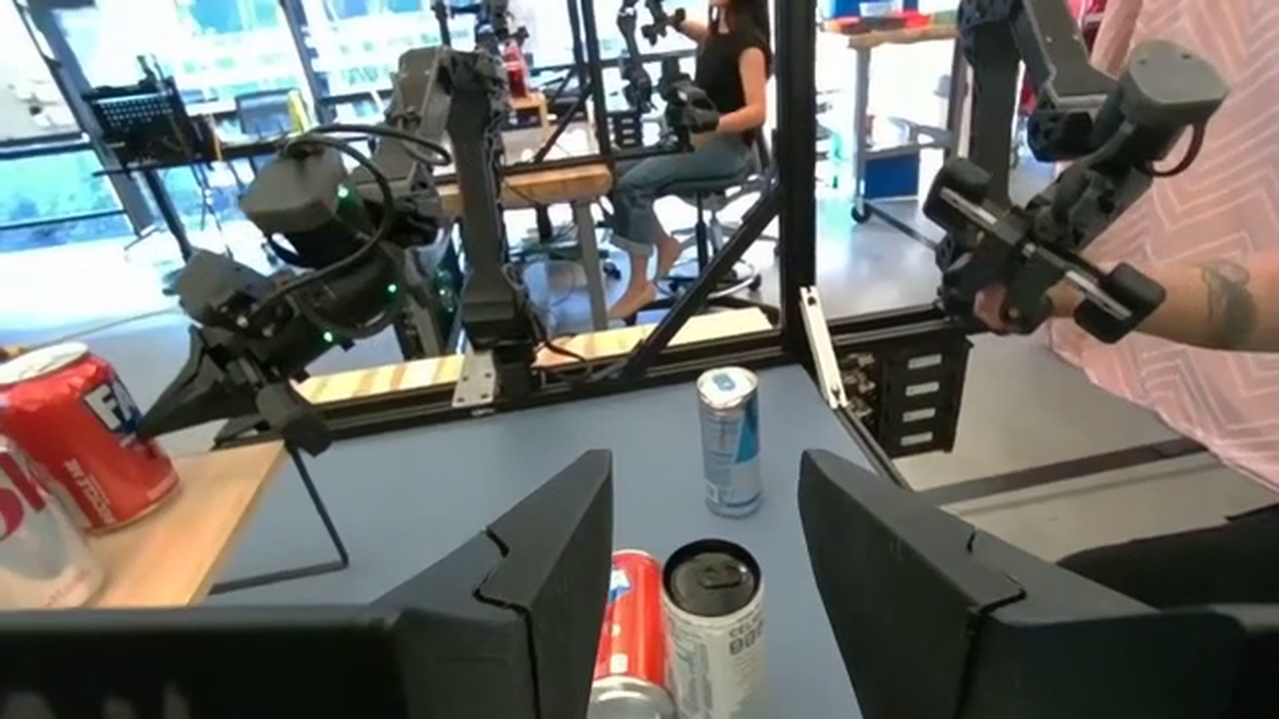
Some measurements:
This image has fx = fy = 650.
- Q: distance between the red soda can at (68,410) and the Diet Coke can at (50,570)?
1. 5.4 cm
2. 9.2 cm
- 2
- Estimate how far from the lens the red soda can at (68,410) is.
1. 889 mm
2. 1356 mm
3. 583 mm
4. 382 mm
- 4
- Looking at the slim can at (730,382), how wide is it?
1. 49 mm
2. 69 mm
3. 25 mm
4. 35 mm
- 1
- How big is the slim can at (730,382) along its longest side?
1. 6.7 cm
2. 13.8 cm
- 2
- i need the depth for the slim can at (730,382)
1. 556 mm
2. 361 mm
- 1
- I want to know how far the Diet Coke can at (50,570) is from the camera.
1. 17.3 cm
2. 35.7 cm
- 2
